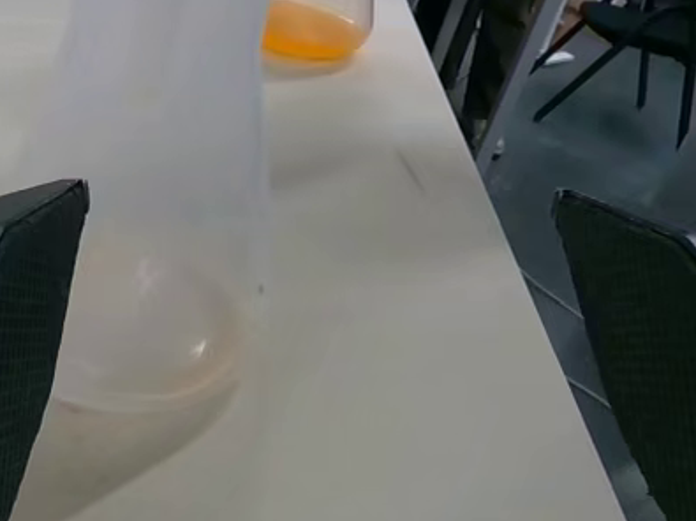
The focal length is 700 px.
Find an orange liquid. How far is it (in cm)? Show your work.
Position in the image: (302, 30)
Opposite edges: (310, 60), (320, 9)
Span in pixels = sqrt((320 - 310)^2 + (60 - 9)^2) = 52 px
Physical span: about 3.2 cm
Distance from the camera = focal length * physical span / span in pixels = 700 * 3.2 / 52 = 43.1 cm
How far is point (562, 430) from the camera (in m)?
0.206
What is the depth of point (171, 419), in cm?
17.4
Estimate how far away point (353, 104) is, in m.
0.381
